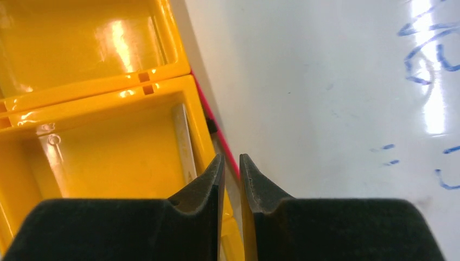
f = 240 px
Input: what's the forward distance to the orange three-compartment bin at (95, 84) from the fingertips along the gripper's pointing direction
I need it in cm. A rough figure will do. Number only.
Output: 4
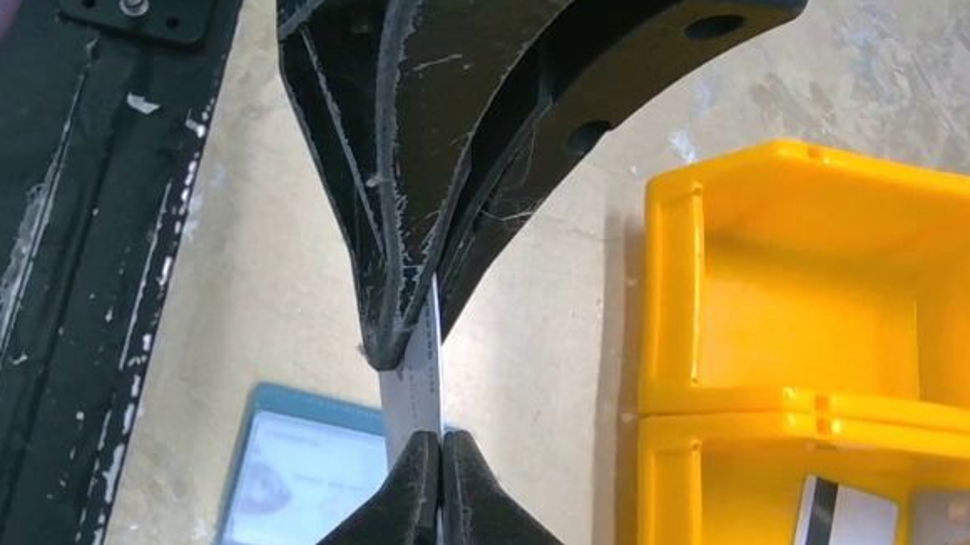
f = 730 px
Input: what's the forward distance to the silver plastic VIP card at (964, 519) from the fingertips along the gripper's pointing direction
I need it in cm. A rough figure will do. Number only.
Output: 8
